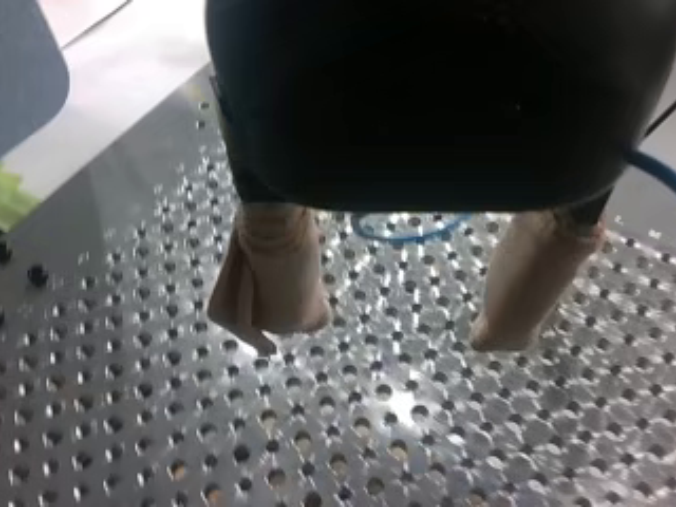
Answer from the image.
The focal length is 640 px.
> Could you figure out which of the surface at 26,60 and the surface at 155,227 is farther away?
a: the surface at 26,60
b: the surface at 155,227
a
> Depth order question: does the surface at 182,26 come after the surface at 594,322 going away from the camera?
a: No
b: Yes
b
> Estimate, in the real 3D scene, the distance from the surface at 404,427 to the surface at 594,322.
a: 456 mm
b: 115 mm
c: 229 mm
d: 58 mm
b
